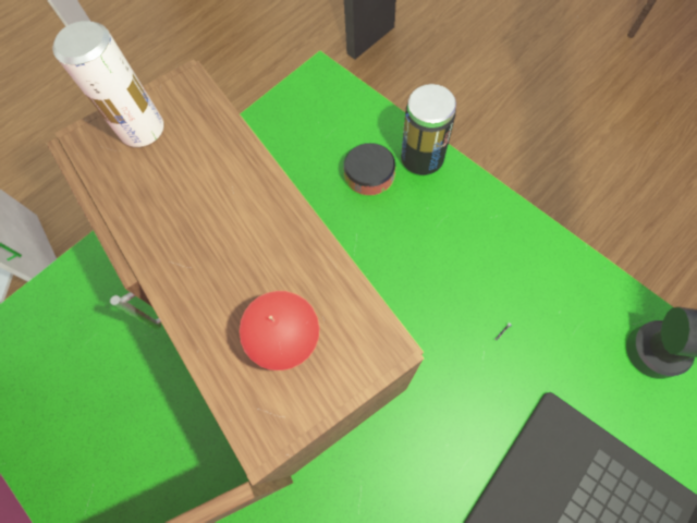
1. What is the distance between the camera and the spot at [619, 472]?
60.1 cm.
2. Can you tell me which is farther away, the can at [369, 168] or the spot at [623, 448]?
The can at [369, 168].
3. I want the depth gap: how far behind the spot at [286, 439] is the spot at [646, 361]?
20.6 cm.
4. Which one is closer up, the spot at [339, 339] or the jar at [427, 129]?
The spot at [339, 339].
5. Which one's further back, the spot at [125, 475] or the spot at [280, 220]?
The spot at [125, 475].
